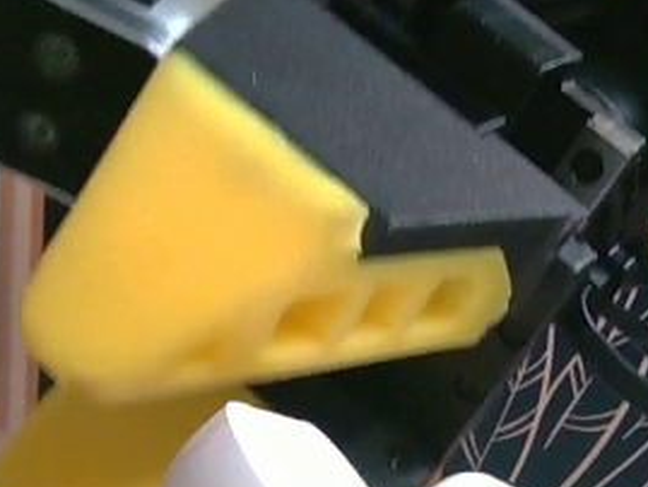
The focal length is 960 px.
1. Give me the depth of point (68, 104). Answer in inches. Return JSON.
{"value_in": 7.8}
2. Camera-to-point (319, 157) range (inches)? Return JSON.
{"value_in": 4.5}
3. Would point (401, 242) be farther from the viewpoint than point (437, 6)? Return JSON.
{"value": false}
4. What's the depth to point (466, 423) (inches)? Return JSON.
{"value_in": 6.9}
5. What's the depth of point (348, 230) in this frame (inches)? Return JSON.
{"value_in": 4.4}
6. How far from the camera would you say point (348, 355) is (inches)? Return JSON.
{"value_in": 5.0}
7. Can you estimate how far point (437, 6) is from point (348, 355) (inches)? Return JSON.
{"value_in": 2.8}
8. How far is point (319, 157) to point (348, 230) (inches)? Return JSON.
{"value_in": 0.4}
